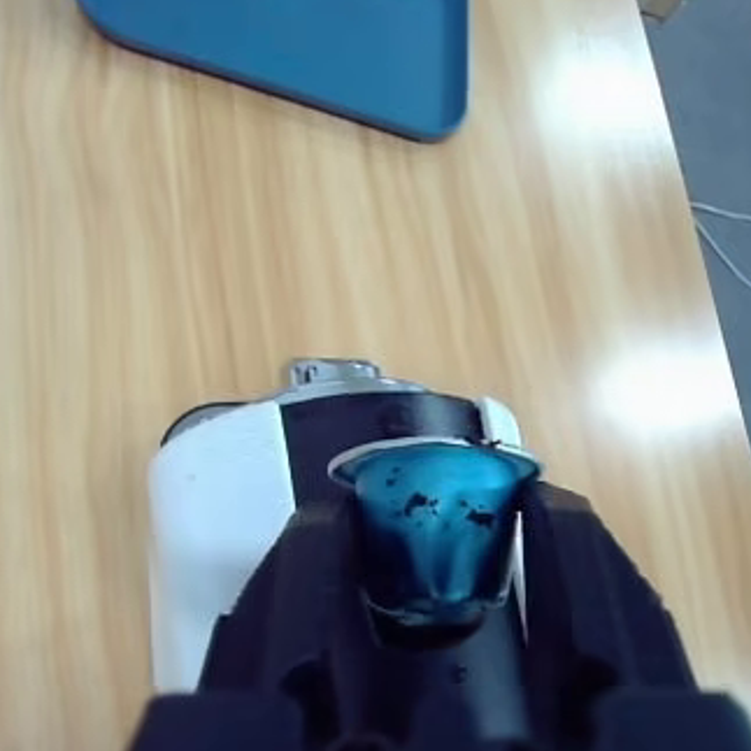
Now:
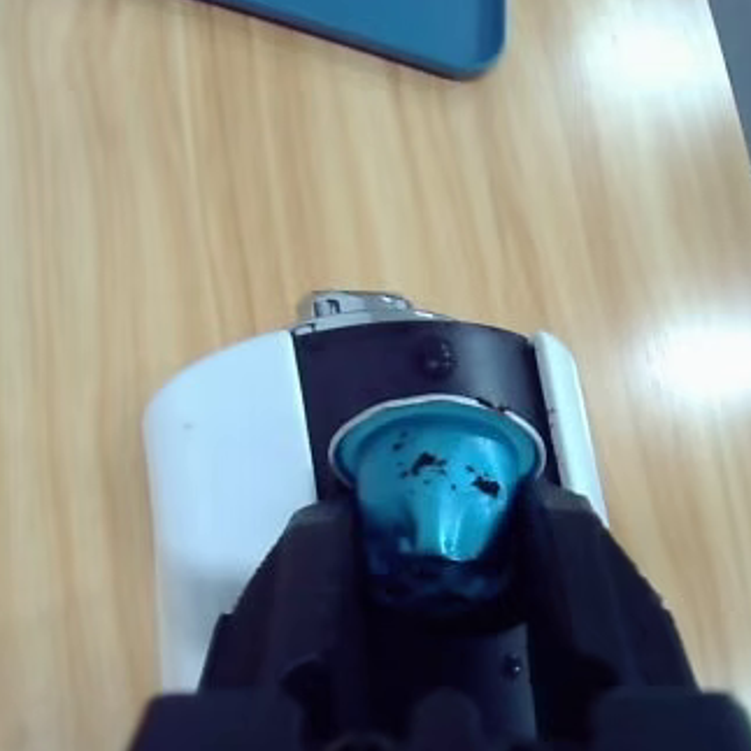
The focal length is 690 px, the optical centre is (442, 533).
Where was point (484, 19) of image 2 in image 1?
[448, 88]
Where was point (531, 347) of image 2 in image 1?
[477, 409]
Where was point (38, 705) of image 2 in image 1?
[30, 725]
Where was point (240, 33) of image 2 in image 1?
[222, 99]
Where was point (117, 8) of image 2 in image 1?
[107, 74]
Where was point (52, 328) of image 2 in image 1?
[45, 372]
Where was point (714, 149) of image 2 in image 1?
[660, 206]
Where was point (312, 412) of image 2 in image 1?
[300, 474]
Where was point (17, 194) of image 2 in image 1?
[13, 247]
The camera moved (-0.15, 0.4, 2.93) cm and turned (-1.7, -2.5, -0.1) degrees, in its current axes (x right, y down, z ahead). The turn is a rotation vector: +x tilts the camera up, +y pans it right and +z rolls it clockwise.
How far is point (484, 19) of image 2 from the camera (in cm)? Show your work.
Match in image 1: (448, 88)
Lens distortion: small
Corrected for the turn = (448, 88) rotated by (1.7, 2.5, 0.1) degrees = (479, 58)
Disparity in y = 58 - 19 = 39 px
Pixels from centre = 58 - 533 = -475 px
Depth = (focal length · move down - pixels from centre · move ahead) / disparity = (690 · 0.4 - (-475) · 2.93) / 39 = (276 - (-1391.75)) / 39 = 1667.75 / 39 = 42.8 cm
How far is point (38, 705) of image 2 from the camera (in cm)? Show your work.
Match in image 1: (30, 725)
Lens distortion: small
Corrected for the turn = (30, 725) rotated by (1.7, 2.5, 0.1) degrees = (72, 698)
Disparity in x = 72 - 38 = 34 px
Pixels from centre = 72 - 442 = -370 px
Depth = (focal length · move right - pixels from centre · move ahead) / disparity = (690 · (-0.15) - (-370) · 2.93) / 34 = (-103.5 - (-1084.1)) / 34 = 980.6 / 34 = 28.8 cm
